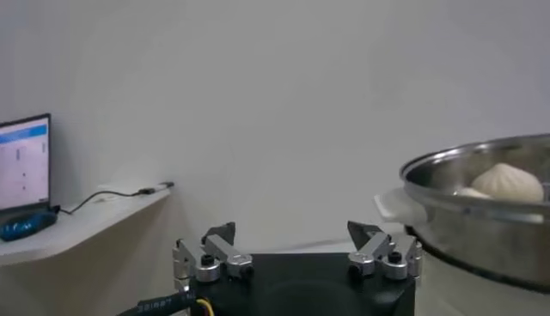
<question>Not the pixel distance, the real one: how far is the point at (x=495, y=219) from the point at (x=340, y=124)? Answer in cm. Number only.</question>
<answer>44.3</answer>
<question>Please give distance of the point at (x=107, y=157) from the point at (x=151, y=114). Answer in cm. Number only.</question>
<answer>17.3</answer>
<question>Does the point at (x=151, y=114) or the point at (x=490, y=252) sit farther from the camera?</question>
<answer>point at (x=151, y=114)</answer>
